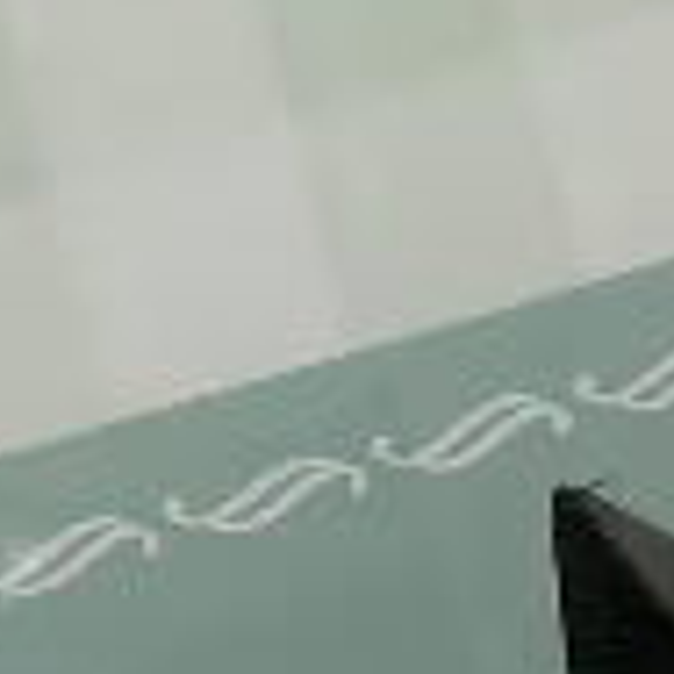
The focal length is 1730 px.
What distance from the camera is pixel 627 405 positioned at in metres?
0.287

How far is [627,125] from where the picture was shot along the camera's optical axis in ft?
0.928

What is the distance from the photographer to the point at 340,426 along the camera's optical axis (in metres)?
0.280

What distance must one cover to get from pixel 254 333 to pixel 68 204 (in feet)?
0.119

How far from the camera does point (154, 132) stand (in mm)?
272

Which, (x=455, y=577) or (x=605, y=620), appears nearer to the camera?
(x=605, y=620)

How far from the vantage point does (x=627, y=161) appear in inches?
11.16

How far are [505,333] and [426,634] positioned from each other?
0.167 feet

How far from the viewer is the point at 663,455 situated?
28.8 centimetres

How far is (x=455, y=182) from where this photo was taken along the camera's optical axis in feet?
0.917

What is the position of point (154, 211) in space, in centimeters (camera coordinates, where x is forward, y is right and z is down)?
(27.3, -2.9, -2.0)

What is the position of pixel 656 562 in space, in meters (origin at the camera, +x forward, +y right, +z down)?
(0.108, 0.020, 0.014)

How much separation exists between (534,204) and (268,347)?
0.049 meters

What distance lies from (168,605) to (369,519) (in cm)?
3.5

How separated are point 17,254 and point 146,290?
0.021 m

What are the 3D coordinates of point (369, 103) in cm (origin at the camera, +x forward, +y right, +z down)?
(27.7, 0.5, -3.7)

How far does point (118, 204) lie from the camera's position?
0.892ft

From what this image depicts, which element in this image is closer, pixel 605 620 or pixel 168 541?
pixel 605 620

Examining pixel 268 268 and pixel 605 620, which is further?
pixel 268 268

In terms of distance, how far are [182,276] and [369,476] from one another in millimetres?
45

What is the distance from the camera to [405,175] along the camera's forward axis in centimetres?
27.8
